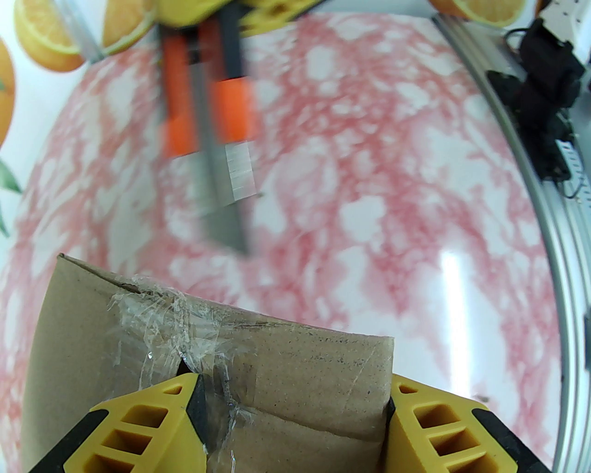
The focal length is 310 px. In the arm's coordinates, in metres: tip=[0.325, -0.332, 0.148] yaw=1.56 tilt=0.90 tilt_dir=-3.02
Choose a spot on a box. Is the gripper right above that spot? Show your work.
Box: pixel (111, 336)
Spot straight below the gripper: (272, 381)
Offset right in the picture ≈ -0.056 m
Offset up in the picture ≈ 0.012 m
Picture right, in the arm's axes = (cos(yaw), sin(yaw)) = (cos(1.56), sin(1.56)) = (0.011, 1.000)
Picture up, in the arm's axes = (-sin(yaw), cos(yaw)) = (-1.000, 0.011)
Move = offset right × picture right + offset up × picture up = -0.056 × (0.011, 1.000) + 0.012 × (-1.000, 0.011) = (-0.013, -0.056) m
New position = tip + move = (0.325, -0.332) + (-0.013, -0.056) = (0.312, -0.388) m
Distance to move = √((-0.013)² + (-0.056)²) = 0.057 m
Lined up (within 0.02 m)? 0.057 ≥ 0.02, so no
